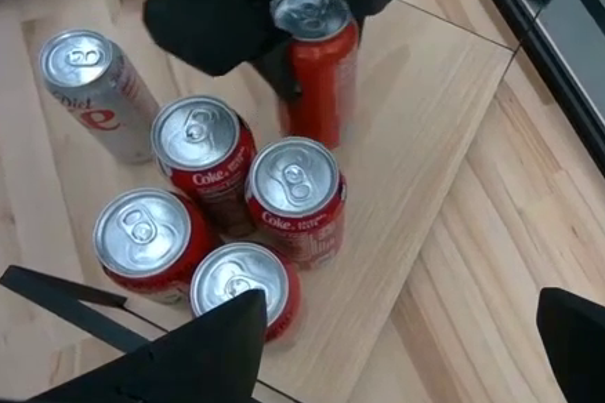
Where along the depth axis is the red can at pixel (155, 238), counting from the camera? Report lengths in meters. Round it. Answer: 0.26 m
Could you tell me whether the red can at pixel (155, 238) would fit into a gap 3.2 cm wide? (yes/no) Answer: no
